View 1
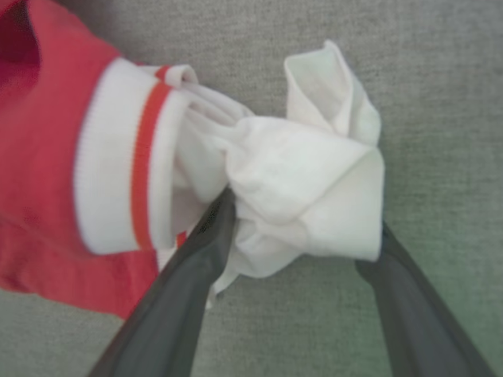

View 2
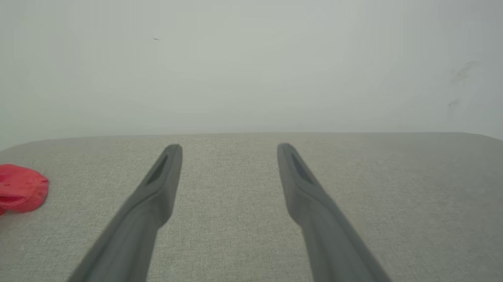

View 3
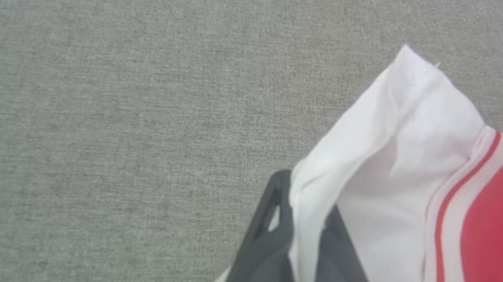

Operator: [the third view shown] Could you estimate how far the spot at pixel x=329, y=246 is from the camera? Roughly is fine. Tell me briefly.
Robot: About 7cm from the camera.
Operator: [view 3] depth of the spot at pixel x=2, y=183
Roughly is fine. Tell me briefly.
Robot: Looks like 17cm.
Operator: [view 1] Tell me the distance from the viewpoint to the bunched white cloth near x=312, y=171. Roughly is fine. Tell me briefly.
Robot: Looks like 7cm.
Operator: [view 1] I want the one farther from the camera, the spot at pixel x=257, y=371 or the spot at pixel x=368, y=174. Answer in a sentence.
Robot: I'd go with the spot at pixel x=257, y=371.
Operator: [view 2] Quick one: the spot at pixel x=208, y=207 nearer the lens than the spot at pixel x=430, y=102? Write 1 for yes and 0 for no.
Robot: 1
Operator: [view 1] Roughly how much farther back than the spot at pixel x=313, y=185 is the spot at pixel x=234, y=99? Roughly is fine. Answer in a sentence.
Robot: It's 3cm deeper.
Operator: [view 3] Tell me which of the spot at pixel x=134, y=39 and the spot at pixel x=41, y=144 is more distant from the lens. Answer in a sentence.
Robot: I think the spot at pixel x=134, y=39.
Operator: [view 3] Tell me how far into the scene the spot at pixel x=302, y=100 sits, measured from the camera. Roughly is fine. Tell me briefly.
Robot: Close to 19cm.
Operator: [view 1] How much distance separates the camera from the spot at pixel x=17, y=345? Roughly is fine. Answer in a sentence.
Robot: The depth is 15cm.
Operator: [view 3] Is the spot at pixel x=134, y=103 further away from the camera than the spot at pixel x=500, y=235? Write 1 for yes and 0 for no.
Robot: 1
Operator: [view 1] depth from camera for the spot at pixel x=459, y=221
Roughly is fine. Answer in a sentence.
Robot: It's 8cm away.
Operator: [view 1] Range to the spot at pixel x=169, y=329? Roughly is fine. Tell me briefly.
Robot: 6cm.
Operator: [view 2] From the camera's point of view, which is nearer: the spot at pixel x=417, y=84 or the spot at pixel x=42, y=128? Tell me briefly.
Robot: The spot at pixel x=42, y=128.
